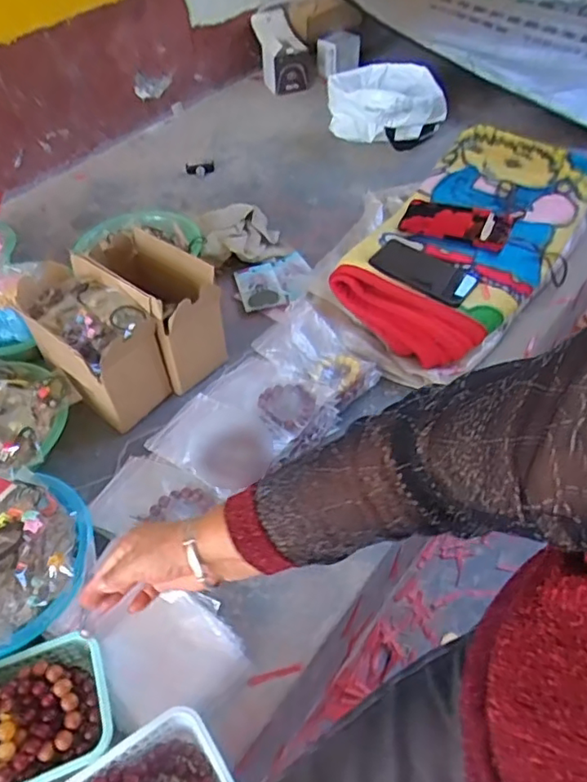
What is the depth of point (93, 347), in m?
0.815
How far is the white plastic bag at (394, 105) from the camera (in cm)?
140.6
